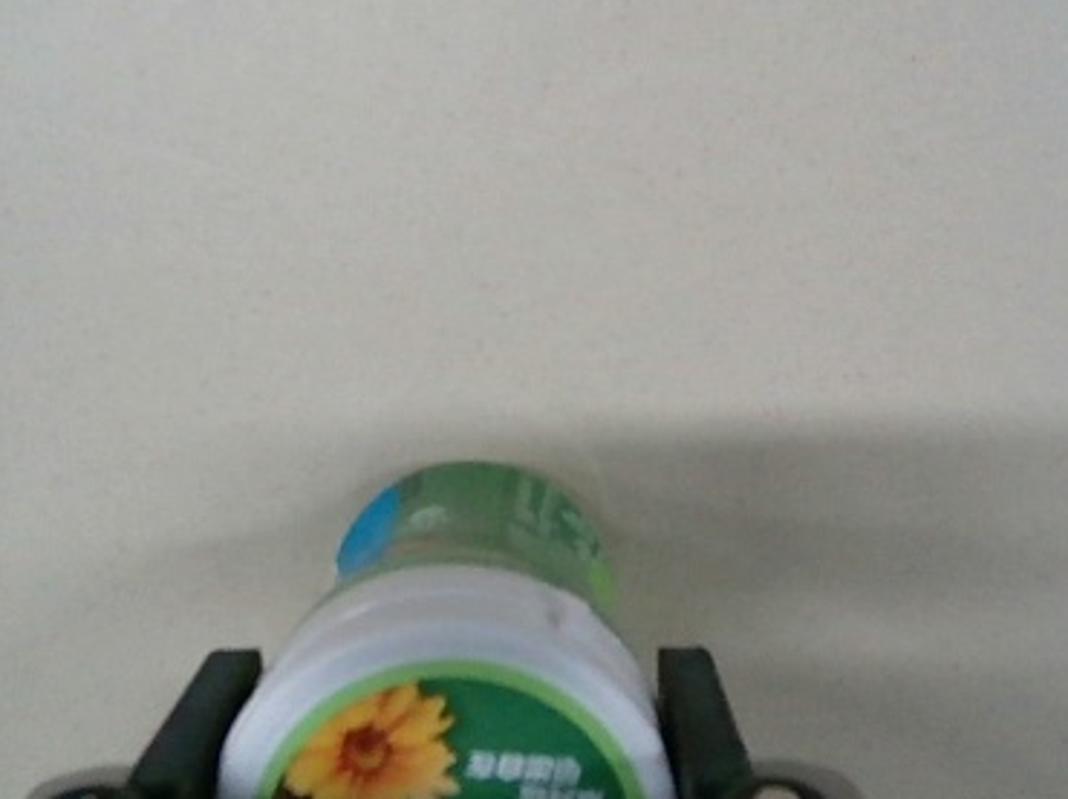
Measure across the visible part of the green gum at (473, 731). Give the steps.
True size ≈ 4.8 cm
Edge pixels: (232, 731), (659, 731)
Size in pixels = 659 - 232 = 427 px
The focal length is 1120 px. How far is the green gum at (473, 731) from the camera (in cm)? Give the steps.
Distance = focal length · true size / size in pixels = 1120 · 4.8 / 427 = 12.6 cm
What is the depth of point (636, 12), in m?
0.207
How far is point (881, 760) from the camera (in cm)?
21.3
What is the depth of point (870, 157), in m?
0.209
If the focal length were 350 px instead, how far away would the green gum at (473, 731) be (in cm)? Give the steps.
Distance = focal length · true size / size in pixels = 350 · 4.8 / 427 = 3.9 cm
